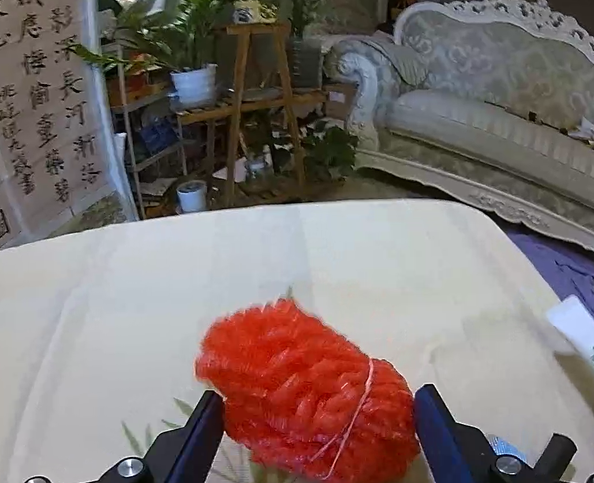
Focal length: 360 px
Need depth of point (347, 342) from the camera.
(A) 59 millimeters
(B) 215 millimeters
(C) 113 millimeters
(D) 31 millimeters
(C)
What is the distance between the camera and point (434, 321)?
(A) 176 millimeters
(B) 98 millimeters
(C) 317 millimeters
(A)
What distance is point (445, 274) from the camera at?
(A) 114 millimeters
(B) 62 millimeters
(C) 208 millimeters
(C)
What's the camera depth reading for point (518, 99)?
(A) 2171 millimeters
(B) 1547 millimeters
(B)
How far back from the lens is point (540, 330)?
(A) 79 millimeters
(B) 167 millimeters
(B)
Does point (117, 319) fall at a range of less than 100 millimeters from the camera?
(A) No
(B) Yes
(A)
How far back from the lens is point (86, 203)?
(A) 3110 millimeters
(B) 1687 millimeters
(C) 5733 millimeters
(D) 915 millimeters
(D)
